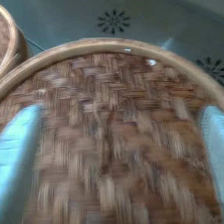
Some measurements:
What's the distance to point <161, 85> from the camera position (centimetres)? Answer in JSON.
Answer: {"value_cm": 27.3}
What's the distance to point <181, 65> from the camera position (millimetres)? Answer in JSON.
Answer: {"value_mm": 276}
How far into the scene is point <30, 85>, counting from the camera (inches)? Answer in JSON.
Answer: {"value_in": 11.2}
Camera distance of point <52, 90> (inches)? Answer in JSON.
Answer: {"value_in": 11.0}
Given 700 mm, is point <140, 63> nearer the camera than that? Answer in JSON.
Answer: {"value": true}
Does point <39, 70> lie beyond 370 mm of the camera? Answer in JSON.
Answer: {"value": false}
